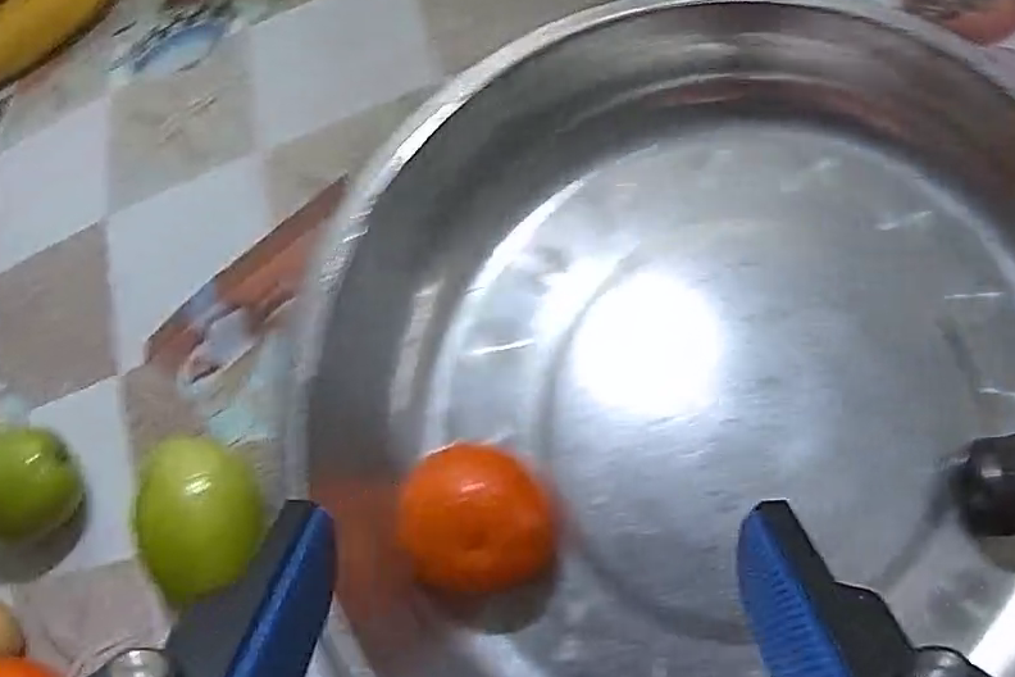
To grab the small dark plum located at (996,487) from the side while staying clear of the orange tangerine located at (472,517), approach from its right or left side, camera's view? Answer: right
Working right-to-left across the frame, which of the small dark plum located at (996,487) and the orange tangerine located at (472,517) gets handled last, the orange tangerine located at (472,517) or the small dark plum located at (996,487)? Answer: the orange tangerine
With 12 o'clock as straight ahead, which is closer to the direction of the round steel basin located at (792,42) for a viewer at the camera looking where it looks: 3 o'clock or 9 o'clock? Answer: 3 o'clock
